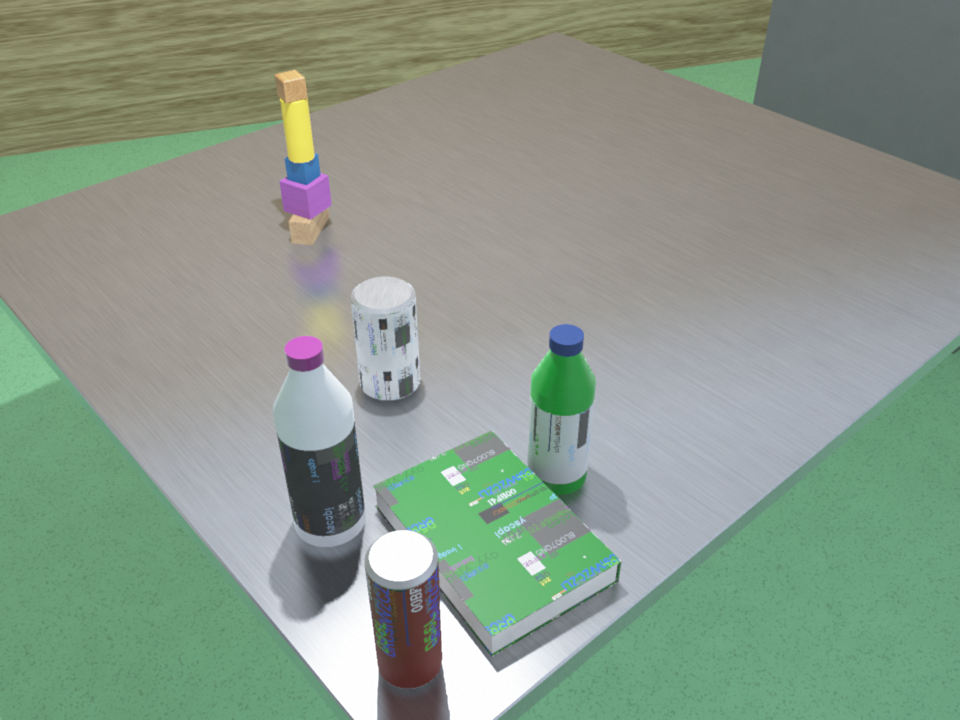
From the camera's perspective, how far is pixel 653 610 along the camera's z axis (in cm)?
150.9

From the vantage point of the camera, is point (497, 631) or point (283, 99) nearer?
point (497, 631)

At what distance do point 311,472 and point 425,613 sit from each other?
0.17m

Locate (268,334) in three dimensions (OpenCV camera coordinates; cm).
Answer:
(-24.9, -3.0, 108.6)

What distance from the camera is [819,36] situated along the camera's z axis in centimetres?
195.3

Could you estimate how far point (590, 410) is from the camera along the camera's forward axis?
836mm

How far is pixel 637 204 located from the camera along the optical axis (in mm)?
1324

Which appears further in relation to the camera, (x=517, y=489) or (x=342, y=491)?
(x=517, y=489)

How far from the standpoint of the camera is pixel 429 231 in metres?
1.27

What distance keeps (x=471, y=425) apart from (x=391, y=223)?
427 mm

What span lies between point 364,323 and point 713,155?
0.76m

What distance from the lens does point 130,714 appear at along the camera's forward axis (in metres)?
1.37

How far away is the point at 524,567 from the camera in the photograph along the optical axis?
784mm

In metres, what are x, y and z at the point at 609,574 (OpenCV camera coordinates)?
(0.111, 0.185, 0.794)

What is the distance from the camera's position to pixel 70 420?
1.87m

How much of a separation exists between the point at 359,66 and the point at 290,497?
7.849 ft

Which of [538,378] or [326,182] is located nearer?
[538,378]

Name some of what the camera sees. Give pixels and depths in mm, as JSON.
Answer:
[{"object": "bottle", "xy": [561, 412], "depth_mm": 820}]
